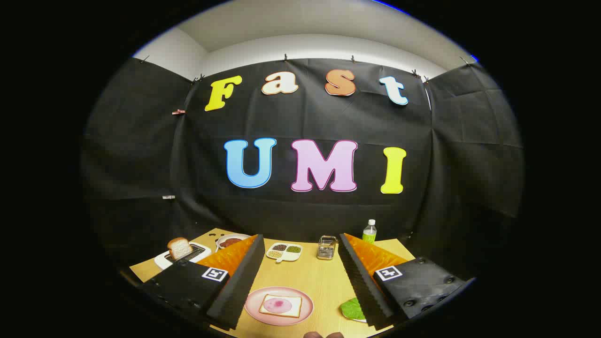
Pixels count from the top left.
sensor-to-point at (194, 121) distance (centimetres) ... 84.3
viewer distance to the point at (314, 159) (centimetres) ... 81.1
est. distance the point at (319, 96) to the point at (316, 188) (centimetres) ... 61.8
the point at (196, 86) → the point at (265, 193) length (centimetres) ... 122.0
